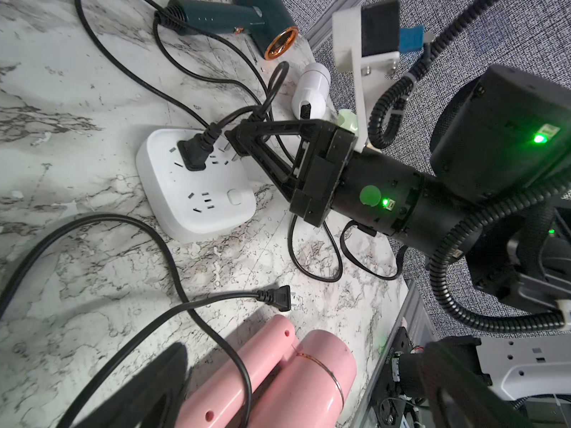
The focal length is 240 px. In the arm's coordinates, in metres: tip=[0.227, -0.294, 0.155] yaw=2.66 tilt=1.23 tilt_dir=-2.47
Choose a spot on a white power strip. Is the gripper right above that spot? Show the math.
White power strip: at (201, 202)
Spot straight below the gripper: (153, 366)
Error right in the image ≈ -0.008 m (measured in the arm's xy plane; from this camera angle, the point appears right of the landing spot)
Error up in the image ≈ 0.119 m
Image right, in the arm's axes = (cos(yaw), sin(yaw)) = (cos(2.66), sin(2.66)) = (-0.886, 0.463)
Image up, in the arm's axes = (-sin(yaw), cos(yaw)) = (-0.463, -0.886)
Move = error right · image right + error up · image up = -0.008 · (-0.886, 0.463) + 0.119 · (-0.463, -0.886) = (-0.048, -0.109) m
New position = tip + move = (0.227, -0.294) + (-0.048, -0.109) = (0.179, -0.403) m
Length of the move = √((-0.048)² + (-0.109)²) = 0.119 m
Lined up (within 0.02 m)? 0.119 ≥ 0.02, so no
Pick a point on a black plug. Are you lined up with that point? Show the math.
Black plug: at (274, 296)
Spot straight below the gripper: (153, 366)
Error right in the image ≈ 0.100 m
Error up in the image ≈ 0.065 m
Image right, in the arm's axes = (cos(yaw), sin(yaw)) = (cos(2.66), sin(2.66)) = (-0.886, 0.463)
Image up, in the arm's axes = (-sin(yaw), cos(yaw)) = (-0.463, -0.886)
Move = error right · image right + error up · image up = 0.100 · (-0.886, 0.463) + 0.065 · (-0.463, -0.886) = (-0.119, -0.011) m
New position = tip + move = (0.227, -0.294) + (-0.119, -0.011) = (0.108, -0.305) m
Length of the move = √((-0.119)² + (-0.011)²) = 0.120 m
Lined up (within 0.02 m)? 0.120 ≥ 0.02, so no
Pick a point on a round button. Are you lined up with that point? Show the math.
Round button: at (369, 195)
Spot straight below the gripper: (153, 366)
Error right in the image ≈ 0.052 m
Error up in the image ≈ 0.094 m
Image right, in the arm's axes = (cos(yaw), sin(yaw)) = (cos(2.66), sin(2.66)) = (-0.886, 0.463)
Image up, in the arm's axes = (-sin(yaw), cos(yaw)) = (-0.463, -0.886)
Move = error right · image right + error up · image up = 0.052 · (-0.886, 0.463) + 0.094 · (-0.463, -0.886) = (-0.090, -0.059) m
New position = tip + move = (0.227, -0.294) + (-0.090, -0.059) = (0.137, -0.353) m
Length of the move = √((-0.090)² + (-0.059)²) = 0.108 m
Lined up (within 0.02 m)? 0.108 ≥ 0.02, so no
